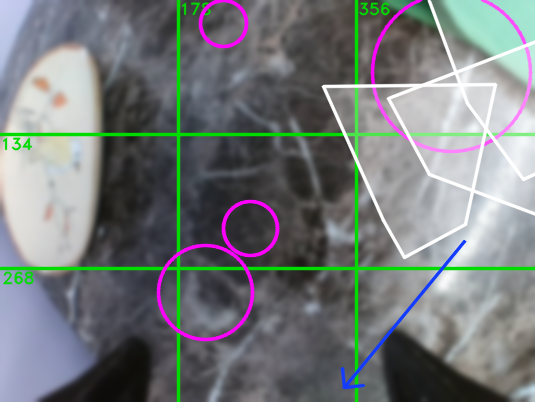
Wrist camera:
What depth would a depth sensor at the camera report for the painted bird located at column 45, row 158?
~20.6 cm
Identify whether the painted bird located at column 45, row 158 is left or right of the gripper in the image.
Left
